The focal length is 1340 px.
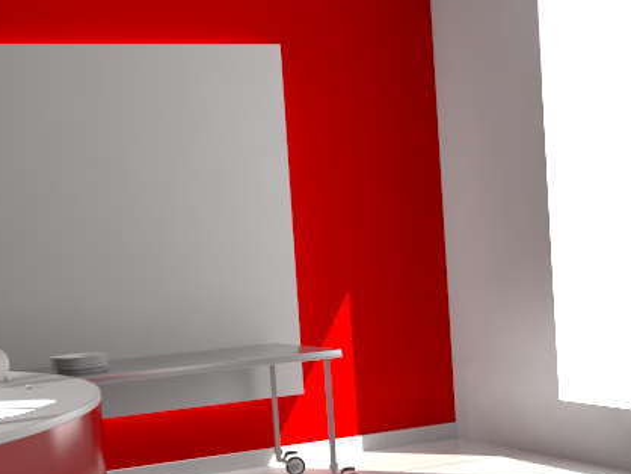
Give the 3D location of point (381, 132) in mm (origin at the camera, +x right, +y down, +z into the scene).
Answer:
(364, -580, 7512)

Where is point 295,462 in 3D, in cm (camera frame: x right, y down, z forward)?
(-10, 115, 675)

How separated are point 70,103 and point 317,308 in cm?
180

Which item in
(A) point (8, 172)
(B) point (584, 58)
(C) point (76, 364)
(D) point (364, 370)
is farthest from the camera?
(D) point (364, 370)

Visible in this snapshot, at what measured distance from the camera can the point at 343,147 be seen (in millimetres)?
7404

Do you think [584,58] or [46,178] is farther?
[584,58]

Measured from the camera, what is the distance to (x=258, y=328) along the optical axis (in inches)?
268

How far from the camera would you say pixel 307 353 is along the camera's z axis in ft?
20.0

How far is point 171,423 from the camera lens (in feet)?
22.7

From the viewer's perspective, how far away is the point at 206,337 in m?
6.69

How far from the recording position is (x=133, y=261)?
6533mm

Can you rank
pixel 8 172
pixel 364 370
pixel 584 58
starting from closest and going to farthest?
pixel 8 172, pixel 584 58, pixel 364 370

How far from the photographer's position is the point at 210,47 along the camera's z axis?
675 centimetres

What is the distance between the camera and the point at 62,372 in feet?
19.3

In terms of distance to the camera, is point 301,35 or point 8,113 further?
point 301,35

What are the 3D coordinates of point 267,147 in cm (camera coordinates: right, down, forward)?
(-24, -46, 687)

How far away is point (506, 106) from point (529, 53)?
1.08 feet

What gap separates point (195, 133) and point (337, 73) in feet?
3.52

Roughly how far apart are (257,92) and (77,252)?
1248mm

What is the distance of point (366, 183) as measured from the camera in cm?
746

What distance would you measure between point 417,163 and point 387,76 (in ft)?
1.70

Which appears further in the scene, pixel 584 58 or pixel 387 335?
pixel 387 335

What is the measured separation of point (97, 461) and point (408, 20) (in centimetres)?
504
